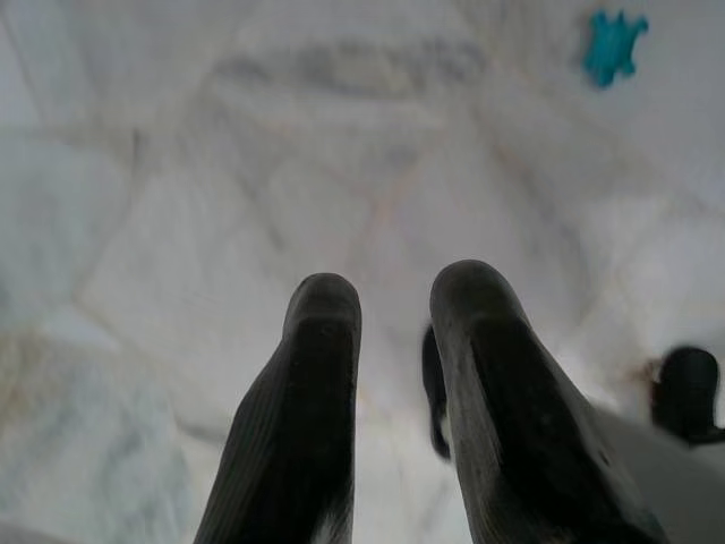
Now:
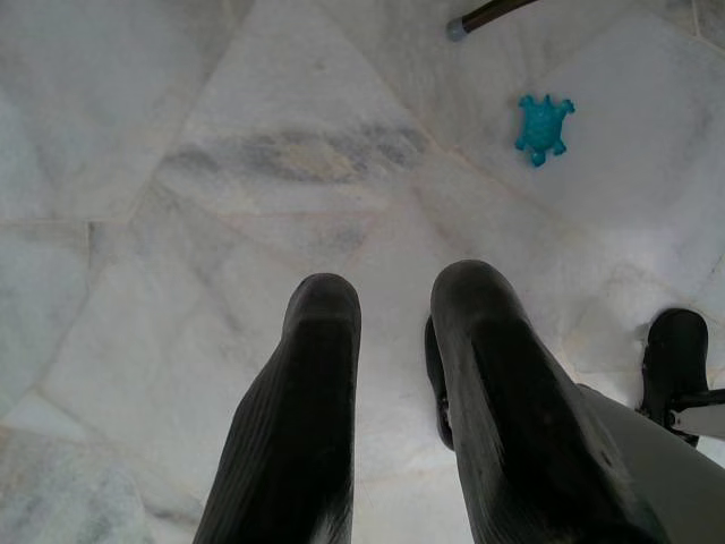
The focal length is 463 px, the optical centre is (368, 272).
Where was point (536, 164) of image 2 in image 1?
[603, 86]
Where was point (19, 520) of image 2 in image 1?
[52, 430]
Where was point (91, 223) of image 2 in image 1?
[135, 132]
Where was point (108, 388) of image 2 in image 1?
[145, 301]
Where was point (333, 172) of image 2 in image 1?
[390, 88]
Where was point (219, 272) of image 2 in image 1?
[265, 186]
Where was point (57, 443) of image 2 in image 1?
[91, 355]
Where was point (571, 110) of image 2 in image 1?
[644, 28]
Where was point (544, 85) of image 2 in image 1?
[617, 4]
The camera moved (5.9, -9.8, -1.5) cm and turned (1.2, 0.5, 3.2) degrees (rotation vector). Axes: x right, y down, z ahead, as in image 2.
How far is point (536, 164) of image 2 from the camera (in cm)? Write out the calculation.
Match in image 1: (603, 86)
Lens distortion: small
Corrected for the turn = (603, 86) rotated by (-1.2, -0.5, -3.2) degrees = (586, 85)
Parallax in y = 85 − 164 = -79 px
Pixels from centre = 85 − 272 = -187 px
Depth = (focal length × move down − pixels from centre × move ahead) ÷ parallax = (463 × (-9.8) − (-187) × (-1.5)) ÷ (-79) = (-4537.4 − 280.5) ÷ (-79) = -4817.9 ÷ (-79) = 61.0 cm
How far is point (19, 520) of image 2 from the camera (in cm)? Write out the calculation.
Match in image 1: (52, 430)
Lens distortion: small
Corrected for the turn = (52, 430) rotated by (-1.2, -0.5, -3.2) degrees = (53, 460)
Parallax in y = 460 − 520 = -60 px
Pixels from centre = 460 − 272 = 188 px
Depth = (focal length × move down − pixels from centre × move ahead) ÷ parallax = (463 × (-9.8) − 188 × (-1.5)) ÷ (-60) = (-4537.4 − (-282)) ÷ (-60) = -4255.4 ÷ (-60) = 70.9 cm
